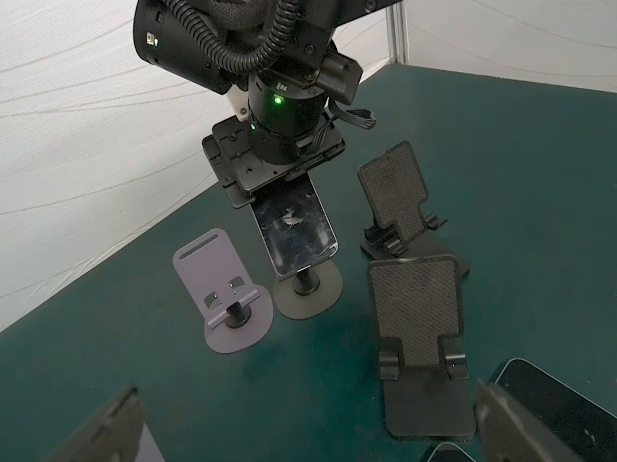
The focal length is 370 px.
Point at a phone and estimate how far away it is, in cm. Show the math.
Pixel: (298, 235)
Endpoints: (262, 237), (325, 211)
Size in the image = sqrt((325 - 262)^2 + (237 - 211)^2) = 68 px
Real size: about 7.0 cm
Depth = focal length * real size / size in the image = 370 * 7.0 / 68 = 38.1 cm
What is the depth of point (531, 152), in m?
0.517
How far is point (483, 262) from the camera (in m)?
0.406
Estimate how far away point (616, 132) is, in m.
0.504
